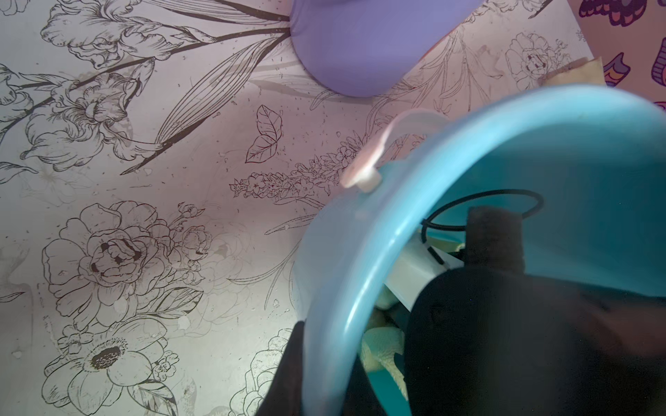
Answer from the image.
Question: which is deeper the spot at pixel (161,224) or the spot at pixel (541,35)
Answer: spot at pixel (541,35)

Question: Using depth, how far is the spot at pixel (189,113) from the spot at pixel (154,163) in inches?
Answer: 2.4

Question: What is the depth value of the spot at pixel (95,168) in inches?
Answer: 8.8

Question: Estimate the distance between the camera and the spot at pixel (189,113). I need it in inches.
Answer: 9.8

